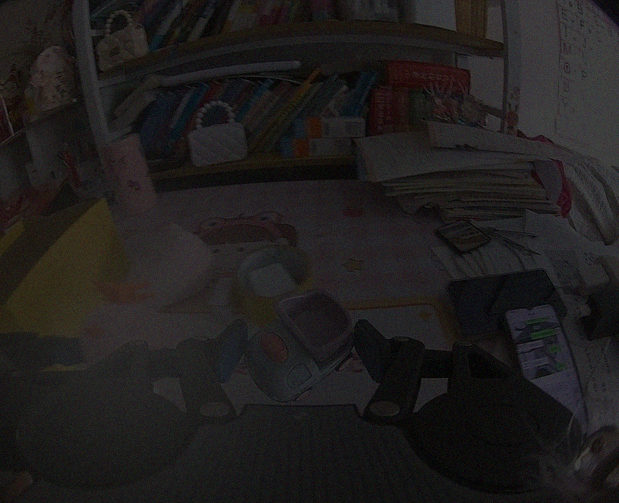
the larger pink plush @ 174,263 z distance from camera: 290 millimetres
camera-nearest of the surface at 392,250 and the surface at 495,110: The surface at 392,250
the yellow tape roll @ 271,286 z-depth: 302 millimetres
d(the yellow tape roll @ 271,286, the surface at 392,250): 178 millimetres
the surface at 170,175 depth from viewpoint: 622 millimetres
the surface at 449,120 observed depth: 508 millimetres
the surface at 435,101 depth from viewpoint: 492 millimetres
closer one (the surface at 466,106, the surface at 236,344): The surface at 236,344
